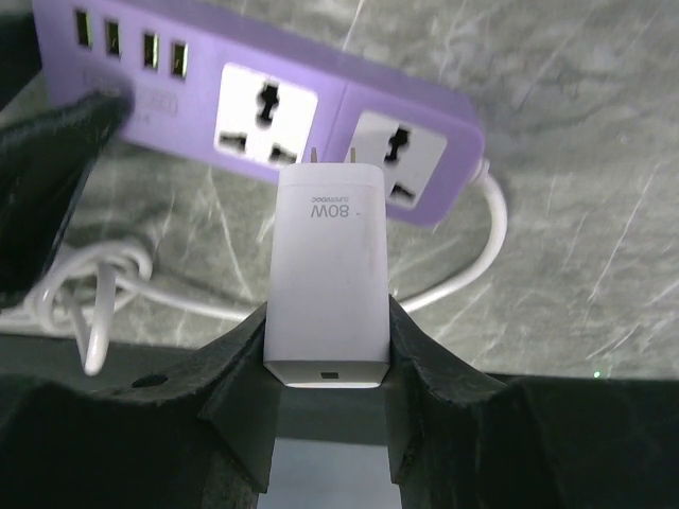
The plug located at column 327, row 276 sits 10.6 cm from the camera.
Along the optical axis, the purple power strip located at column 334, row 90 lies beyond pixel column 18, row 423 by 11.0 cm.
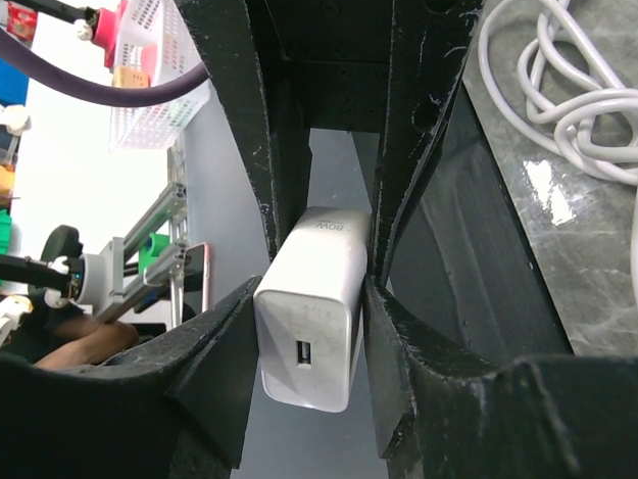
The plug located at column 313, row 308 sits 12.1 cm from the camera.
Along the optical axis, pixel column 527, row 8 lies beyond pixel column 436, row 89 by 19.0 cm.
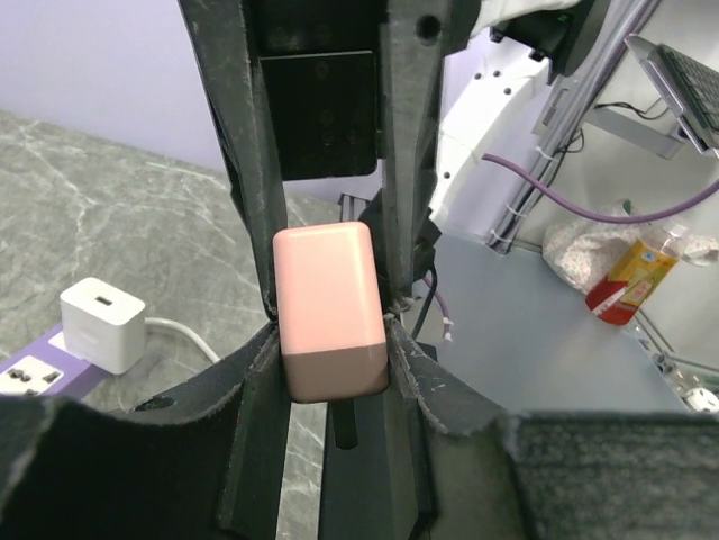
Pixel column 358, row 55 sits 14.6 cm from the camera.
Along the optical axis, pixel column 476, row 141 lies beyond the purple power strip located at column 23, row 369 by 11.5 cm.
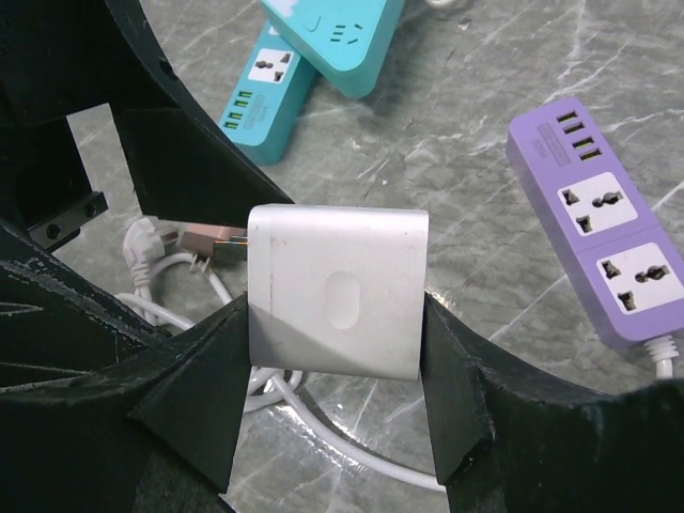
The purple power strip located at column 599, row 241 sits 24.2 cm from the camera.
